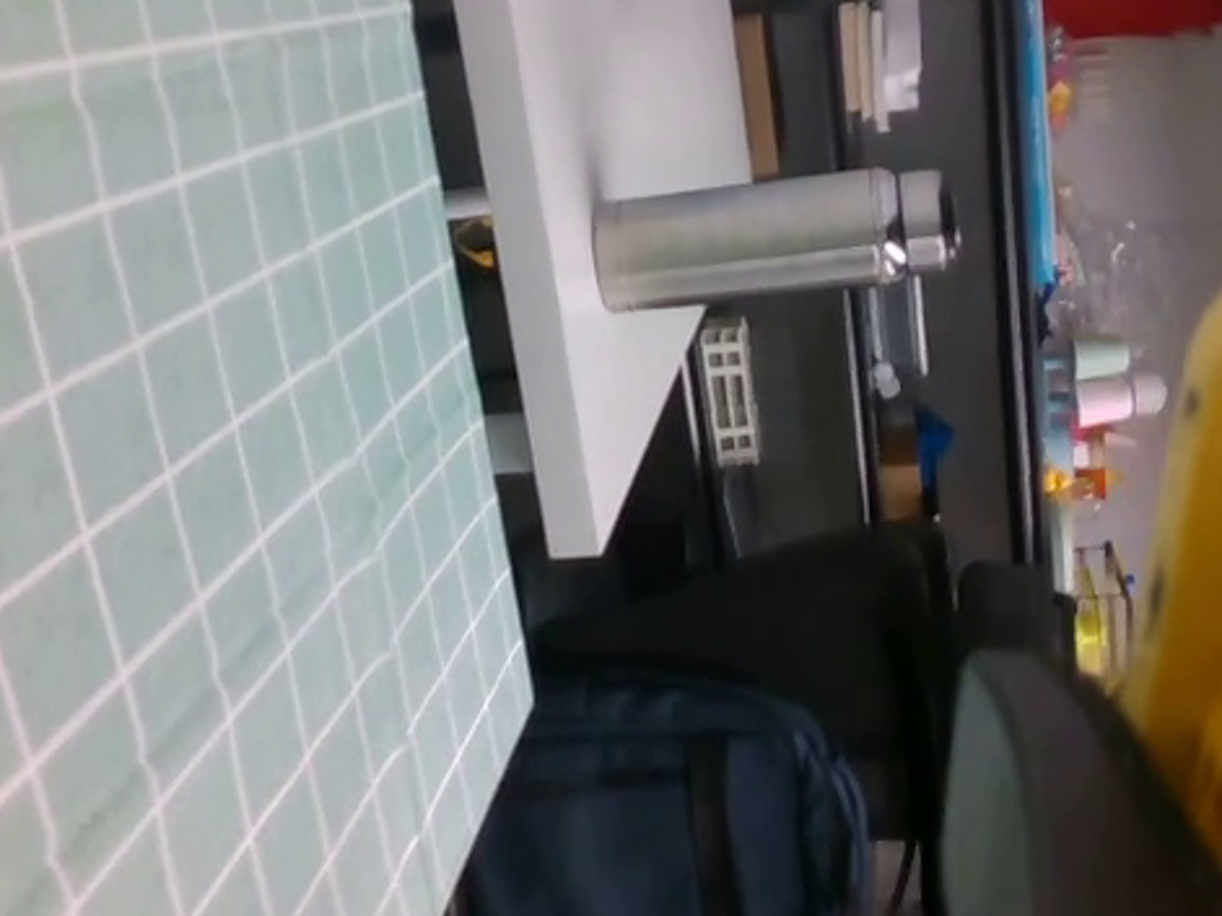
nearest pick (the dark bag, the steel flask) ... The steel flask
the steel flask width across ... 0.07 meters
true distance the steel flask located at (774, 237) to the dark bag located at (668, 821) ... 0.75 meters
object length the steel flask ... 0.24 meters
